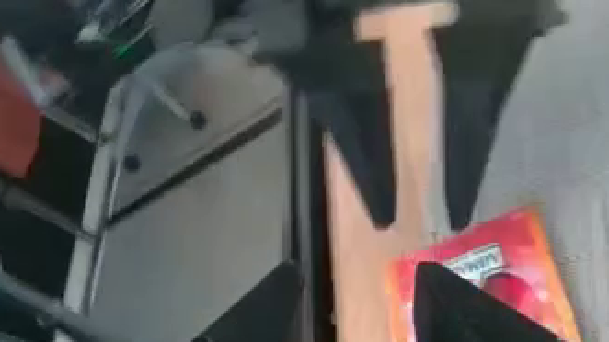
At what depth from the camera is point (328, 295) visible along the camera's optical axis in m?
0.259

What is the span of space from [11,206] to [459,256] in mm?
2085

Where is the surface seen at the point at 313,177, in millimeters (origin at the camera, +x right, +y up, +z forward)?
(5, -4, 301)

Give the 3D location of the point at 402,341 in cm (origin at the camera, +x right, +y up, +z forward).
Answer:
(3.7, -6.4, 22.1)

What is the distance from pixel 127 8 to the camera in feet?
1.786

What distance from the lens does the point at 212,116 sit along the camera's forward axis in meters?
1.992

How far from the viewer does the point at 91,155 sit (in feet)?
7.780

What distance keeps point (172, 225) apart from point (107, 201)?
1.629ft

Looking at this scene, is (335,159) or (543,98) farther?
(335,159)

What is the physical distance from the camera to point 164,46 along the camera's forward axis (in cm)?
22.0

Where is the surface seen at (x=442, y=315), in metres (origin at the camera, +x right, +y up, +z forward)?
(0.021, -0.022, 0.089)

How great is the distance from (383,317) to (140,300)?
1.622 meters

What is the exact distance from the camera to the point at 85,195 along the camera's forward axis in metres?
2.254

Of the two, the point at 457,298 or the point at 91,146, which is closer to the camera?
the point at 457,298

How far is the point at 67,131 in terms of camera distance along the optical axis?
2352mm

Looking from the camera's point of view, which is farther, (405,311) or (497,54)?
(405,311)

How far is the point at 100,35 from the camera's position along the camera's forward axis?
21.72 inches

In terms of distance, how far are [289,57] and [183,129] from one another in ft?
6.368

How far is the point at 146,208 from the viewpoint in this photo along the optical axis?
199.4cm

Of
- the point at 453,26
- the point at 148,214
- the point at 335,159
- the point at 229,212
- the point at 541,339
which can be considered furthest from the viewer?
the point at 148,214

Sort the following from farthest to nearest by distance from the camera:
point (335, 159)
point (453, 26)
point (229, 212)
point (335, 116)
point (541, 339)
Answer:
point (229, 212)
point (335, 159)
point (335, 116)
point (453, 26)
point (541, 339)

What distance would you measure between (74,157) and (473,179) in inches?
91.40
